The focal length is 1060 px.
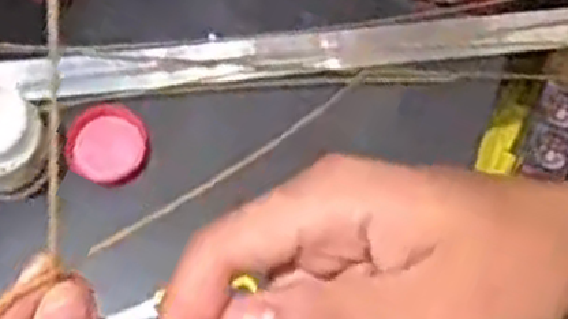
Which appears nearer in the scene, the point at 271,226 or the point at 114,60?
the point at 271,226

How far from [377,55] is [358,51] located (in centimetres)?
1.3

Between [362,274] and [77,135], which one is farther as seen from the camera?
[77,135]

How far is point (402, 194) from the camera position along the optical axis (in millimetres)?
312

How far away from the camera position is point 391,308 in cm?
30.4

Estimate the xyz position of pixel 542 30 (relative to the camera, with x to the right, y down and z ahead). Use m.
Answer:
(0.180, -0.090, 0.736)

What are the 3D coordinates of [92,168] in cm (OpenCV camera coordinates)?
(-12.9, 0.6, 70.8)

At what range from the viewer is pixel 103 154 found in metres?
0.708

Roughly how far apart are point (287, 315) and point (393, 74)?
439 millimetres

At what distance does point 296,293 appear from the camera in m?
0.313

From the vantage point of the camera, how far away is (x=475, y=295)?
0.302 metres

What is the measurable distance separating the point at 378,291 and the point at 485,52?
1.477 ft

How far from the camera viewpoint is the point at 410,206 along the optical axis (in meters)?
0.310

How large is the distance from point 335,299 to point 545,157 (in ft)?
3.566

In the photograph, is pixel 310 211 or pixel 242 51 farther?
pixel 242 51

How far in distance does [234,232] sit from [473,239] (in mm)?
69

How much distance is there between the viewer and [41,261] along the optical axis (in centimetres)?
31.6

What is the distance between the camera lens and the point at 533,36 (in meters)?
0.734

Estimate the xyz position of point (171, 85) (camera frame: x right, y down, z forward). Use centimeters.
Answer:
(-7.7, -5.1, 72.0)

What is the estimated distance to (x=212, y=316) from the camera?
0.312 metres

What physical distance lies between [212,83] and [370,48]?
112mm
